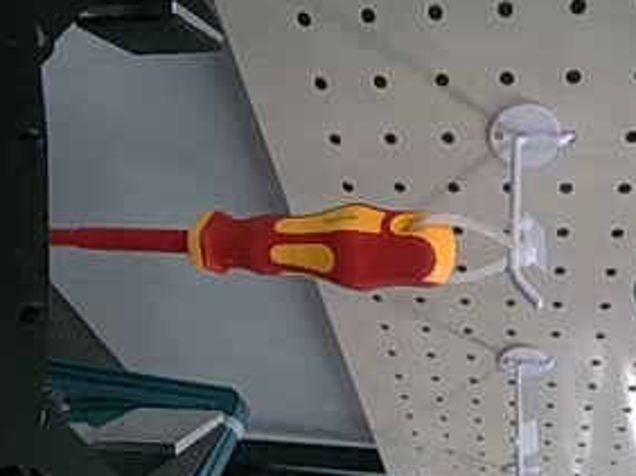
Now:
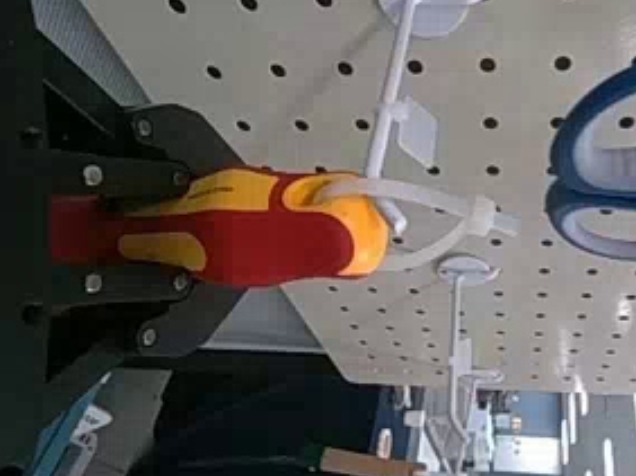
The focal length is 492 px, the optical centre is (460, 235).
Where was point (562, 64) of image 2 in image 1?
[624, 189]
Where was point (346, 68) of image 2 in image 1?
[453, 187]
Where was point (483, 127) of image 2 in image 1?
[557, 235]
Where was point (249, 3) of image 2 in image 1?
[390, 139]
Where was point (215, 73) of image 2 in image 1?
[348, 187]
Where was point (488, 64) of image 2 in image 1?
[566, 187]
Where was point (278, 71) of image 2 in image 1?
[399, 187]
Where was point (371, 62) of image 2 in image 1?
[476, 184]
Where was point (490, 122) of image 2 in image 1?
[562, 232]
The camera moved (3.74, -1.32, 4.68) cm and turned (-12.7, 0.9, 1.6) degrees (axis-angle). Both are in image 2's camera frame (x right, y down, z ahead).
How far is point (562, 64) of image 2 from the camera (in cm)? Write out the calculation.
In image 1: (624, 189)
Lens distortion: small
Without the rotation = (624, 189) rotated by (12.7, -0.9, -1.6) degrees = (620, 71)
Parallax in x = 620 − 562 = 58 px
Pixels from centre = 620 − 460 = 160 px
Depth = (focal length × move right − pixels from centre × move ahead) ÷ parallax = (492 × 3.74 − 160 × 4.68) ÷ 58 = (1840.08 − 748.8) ÷ 58 = 1091.28 ÷ 58 = 18.8 cm
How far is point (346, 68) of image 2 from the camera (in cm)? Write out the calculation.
In image 1: (453, 187)
Lens distortion: small
Without the rotation = (453, 187) rotated by (12.7, -0.9, -1.6) degrees = (442, 73)
Parallax in x = 442 − 346 = 96 px
Pixels from centre = 442 − 460 = -18 px
Depth = (focal length × move right − pixels from centre × move ahead) ÷ parallax = (492 × 3.74 − (-18) × 4.68) ÷ 96 = (1840.08 − (-84.24)) ÷ 96 = 1924.32 ÷ 96 = 20.0 cm
